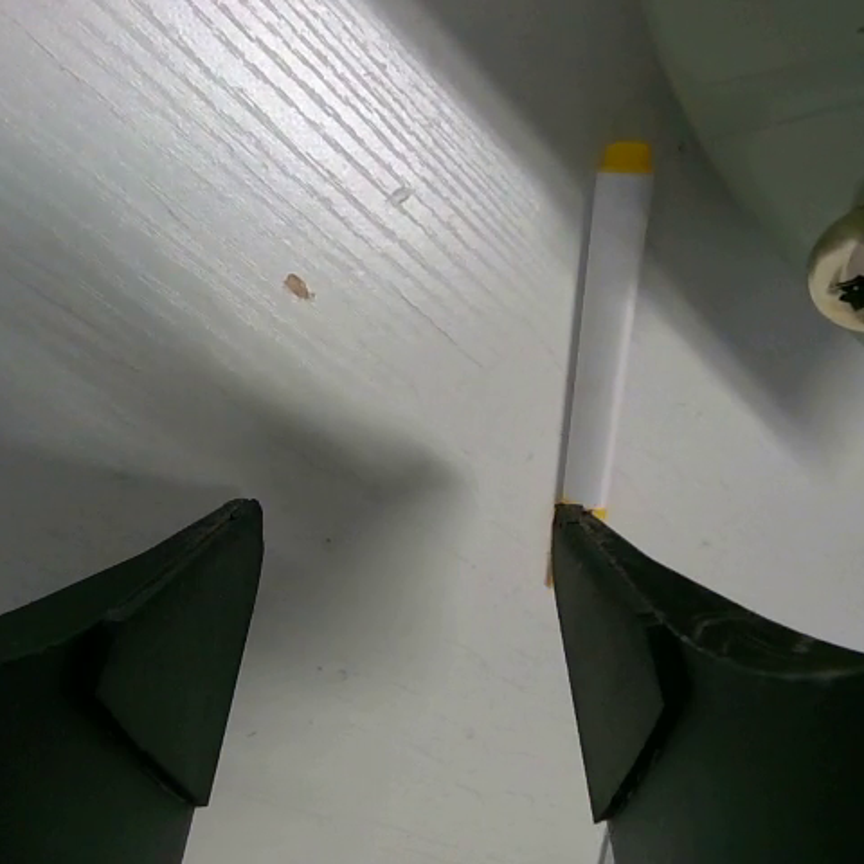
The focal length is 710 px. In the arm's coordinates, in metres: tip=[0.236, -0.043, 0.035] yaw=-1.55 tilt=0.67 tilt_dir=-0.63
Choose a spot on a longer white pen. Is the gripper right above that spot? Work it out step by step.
Longer white pen: pixel (620, 207)
Going straight down, the gripper lands at: (362, 474)
Offset right in the picture ≈ 0.061 m
Offset up in the picture ≈ 0.061 m
Picture right, in the arm's axes = (cos(yaw), sin(yaw)) = (cos(-1.55), sin(-1.55)) = (0.021, -1.000)
Picture up, in the arm's axes = (-sin(yaw), cos(yaw)) = (1.000, 0.021)
Move = offset right × picture right + offset up × picture up = 0.061 × (0.021, -1.000) + 0.061 × (1.000, 0.021) = (0.062, -0.060) m
New position = tip + move = (0.236, -0.043) + (0.062, -0.060) = (0.298, -0.103) m
Distance to move = √(0.062² + (-0.060)²) = 0.086 m
Lined up (within 0.02 m)? 0.086 ≥ 0.02, so no
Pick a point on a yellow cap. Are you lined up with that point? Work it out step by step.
Yellow cap: pixel (625, 157)
Going straight down, the gripper lands at: (362, 474)
Offset right in the picture ≈ 0.062 m
Offset up in the picture ≈ 0.072 m
Picture right, in the arm's axes = (cos(yaw), sin(yaw)) = (cos(-1.55), sin(-1.55)) = (0.021, -1.000)
Picture up, in the arm's axes = (-sin(yaw), cos(yaw)) = (1.000, 0.021)
Move = offset right × picture right + offset up × picture up = 0.062 × (0.021, -1.000) + 0.072 × (1.000, 0.021) = (0.073, -0.060) m
New position = tip + move = (0.236, -0.043) + (0.073, -0.060) = (0.309, -0.103) m
Distance to move = √(0.073² + (-0.060)²) = 0.094 m
Lined up (within 0.02 m)? 0.094 ≥ 0.02, so no
